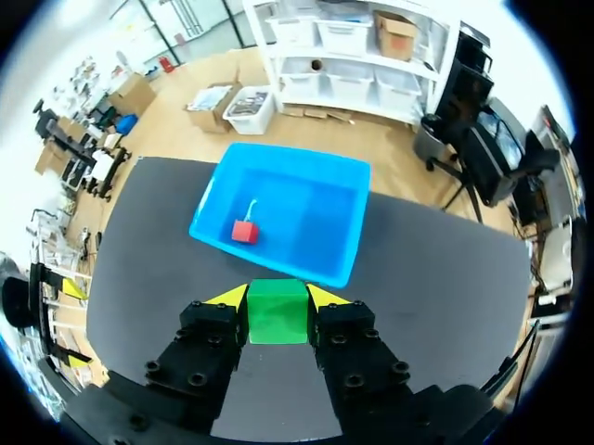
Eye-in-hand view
(1) Pick the nearer of the green cube @ (277, 311) and the red cube @ (245, 232).
A) the green cube B) the red cube
Solution: A) the green cube
(2) Pick the nearer of the surface at (184, 276) and the surface at (325, 314).
A) the surface at (184, 276) B) the surface at (325, 314)
Solution: B) the surface at (325, 314)
(3) Pick the nearer of the surface at (222, 117) and the surface at (360, 218).
A) the surface at (222, 117) B) the surface at (360, 218)
Solution: B) the surface at (360, 218)
(4) Pick the nearer of the surface at (177, 131) and the surface at (132, 125).
A) the surface at (132, 125) B) the surface at (177, 131)
Solution: B) the surface at (177, 131)
(5) What's the depth of the surface at (210, 358) in this frame?
A) 7.3 inches B) 3.9 inches C) 2.1 inches D) 1.1 inches
Solution: C) 2.1 inches
(6) how far is the green cube @ (277, 311) from the surface at (325, 314) in real life
A) 1.7 inches B) 1.2 inches C) 3.4 inches D) 2.4 inches
Solution: B) 1.2 inches
(7) How long would a straight line from the surface at (360, 218) to the surface at (222, 117) be?
A) 57.5 inches B) 220.9 inches C) 141.1 inches D) 90.1 inches
Solution: A) 57.5 inches
